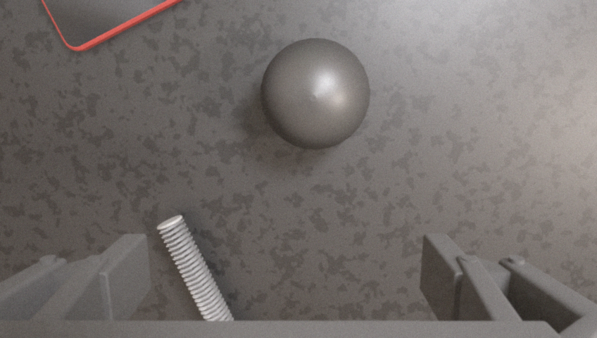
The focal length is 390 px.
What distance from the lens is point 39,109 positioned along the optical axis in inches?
11.40

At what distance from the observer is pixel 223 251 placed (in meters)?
0.305

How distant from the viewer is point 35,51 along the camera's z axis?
0.918ft

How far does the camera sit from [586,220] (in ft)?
0.918

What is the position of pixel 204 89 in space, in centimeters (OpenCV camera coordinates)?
(-6.7, -5.7, 27.8)

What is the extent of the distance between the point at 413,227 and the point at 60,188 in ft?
0.890

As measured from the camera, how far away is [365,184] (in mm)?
285

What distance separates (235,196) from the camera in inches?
11.58

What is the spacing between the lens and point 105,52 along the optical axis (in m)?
0.277

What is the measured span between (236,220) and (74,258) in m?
0.138

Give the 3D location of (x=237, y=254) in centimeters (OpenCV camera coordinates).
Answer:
(-4.7, 6.7, 30.5)

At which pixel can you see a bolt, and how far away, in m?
[193,270], 0.286 m

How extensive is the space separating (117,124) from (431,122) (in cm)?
22.6

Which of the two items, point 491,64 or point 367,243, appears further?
point 367,243

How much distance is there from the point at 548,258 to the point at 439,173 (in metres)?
0.104

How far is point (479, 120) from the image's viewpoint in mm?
269

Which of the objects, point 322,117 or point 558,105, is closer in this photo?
point 322,117

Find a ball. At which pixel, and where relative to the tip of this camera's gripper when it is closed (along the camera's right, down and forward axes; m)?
(315, 94), offset (0.014, -0.076, 0.055)

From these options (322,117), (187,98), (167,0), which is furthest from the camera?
(187,98)
